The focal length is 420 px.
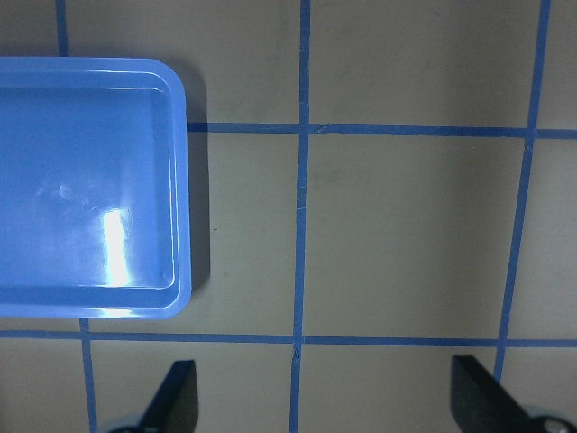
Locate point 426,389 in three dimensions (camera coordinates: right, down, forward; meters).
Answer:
(0.159, 0.210, 0.498)

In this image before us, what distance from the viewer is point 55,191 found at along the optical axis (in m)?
0.45

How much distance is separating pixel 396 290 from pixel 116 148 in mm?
342

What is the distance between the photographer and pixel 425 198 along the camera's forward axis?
1.482 feet

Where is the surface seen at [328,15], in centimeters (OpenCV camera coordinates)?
(3.4, -19.7, 41.5)

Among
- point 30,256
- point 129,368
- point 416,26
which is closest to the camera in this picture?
point 416,26

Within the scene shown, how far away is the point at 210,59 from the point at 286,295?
0.27m

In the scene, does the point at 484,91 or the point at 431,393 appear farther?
the point at 431,393

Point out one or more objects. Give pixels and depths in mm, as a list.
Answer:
- tray (80, 180): 445 mm

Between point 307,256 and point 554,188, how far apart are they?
27.7cm

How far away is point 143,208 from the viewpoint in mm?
452

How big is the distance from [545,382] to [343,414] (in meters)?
0.24

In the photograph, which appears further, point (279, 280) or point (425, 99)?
point (279, 280)

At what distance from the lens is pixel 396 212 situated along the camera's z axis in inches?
17.90

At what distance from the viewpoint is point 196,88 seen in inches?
16.87

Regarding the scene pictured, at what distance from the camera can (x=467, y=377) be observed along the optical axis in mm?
132

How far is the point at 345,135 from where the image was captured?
1.438ft

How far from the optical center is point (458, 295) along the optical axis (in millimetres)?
474
